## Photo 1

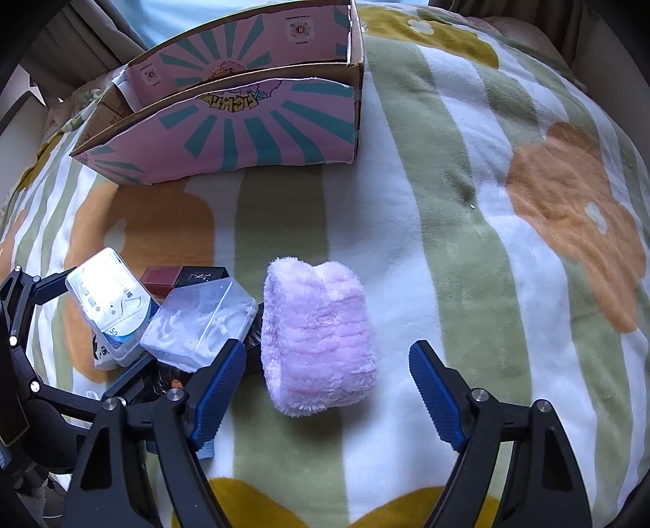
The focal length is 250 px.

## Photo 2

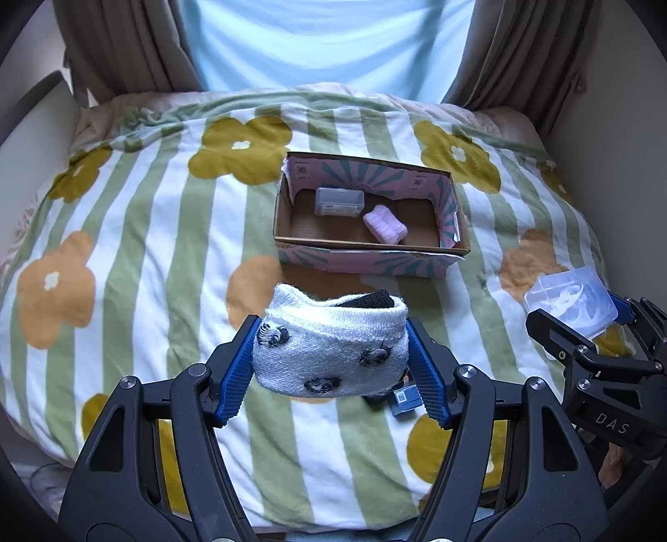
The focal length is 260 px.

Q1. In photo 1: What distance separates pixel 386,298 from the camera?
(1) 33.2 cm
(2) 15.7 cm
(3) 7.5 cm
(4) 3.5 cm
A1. 2

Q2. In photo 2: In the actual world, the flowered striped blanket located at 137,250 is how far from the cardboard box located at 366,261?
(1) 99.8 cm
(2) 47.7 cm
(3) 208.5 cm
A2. 2

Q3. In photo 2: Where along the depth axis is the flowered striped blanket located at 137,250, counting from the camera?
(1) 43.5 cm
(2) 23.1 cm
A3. 1

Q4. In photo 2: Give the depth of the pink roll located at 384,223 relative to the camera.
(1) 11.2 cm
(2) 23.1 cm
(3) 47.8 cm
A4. 3

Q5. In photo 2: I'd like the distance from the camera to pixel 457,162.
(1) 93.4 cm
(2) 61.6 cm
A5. 2

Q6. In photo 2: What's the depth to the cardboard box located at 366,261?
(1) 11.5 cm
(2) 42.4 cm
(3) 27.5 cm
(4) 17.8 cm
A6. 2

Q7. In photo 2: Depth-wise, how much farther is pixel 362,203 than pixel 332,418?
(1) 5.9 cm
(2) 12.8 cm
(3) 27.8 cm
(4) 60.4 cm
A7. 2

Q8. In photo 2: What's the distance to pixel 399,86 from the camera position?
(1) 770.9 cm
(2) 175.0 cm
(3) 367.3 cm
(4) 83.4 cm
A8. 4

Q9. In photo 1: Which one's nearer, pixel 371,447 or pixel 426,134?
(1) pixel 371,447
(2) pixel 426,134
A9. 1

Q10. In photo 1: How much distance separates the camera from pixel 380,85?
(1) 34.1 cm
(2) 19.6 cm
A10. 2

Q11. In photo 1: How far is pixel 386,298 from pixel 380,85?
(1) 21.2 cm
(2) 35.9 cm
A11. 1

